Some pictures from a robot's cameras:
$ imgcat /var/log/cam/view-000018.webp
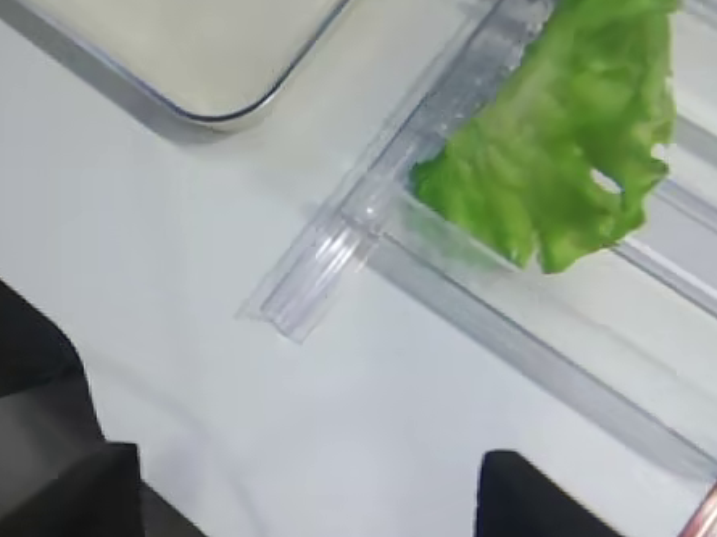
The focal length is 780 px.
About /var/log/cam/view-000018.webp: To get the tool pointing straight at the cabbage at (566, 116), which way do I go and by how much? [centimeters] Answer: right: 7.6 and up: 3.9
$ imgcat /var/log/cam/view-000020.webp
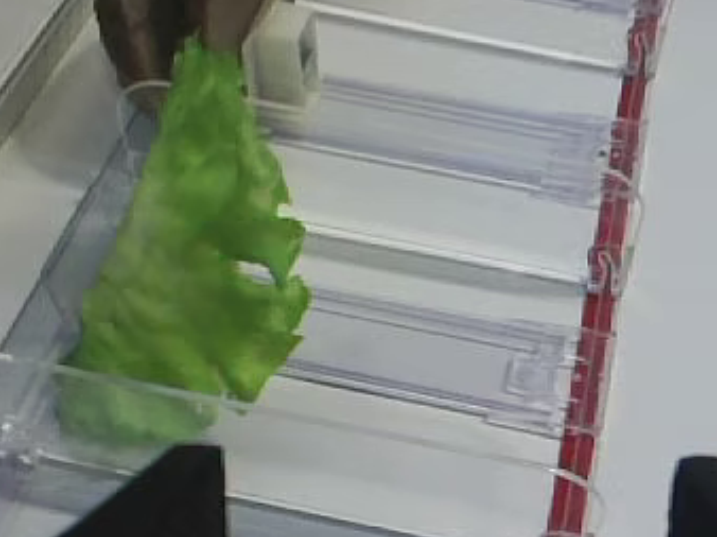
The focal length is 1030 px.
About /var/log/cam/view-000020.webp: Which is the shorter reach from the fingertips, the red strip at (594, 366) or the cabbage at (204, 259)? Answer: cabbage
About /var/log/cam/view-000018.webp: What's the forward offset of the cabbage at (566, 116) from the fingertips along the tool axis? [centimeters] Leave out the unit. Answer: 14.0
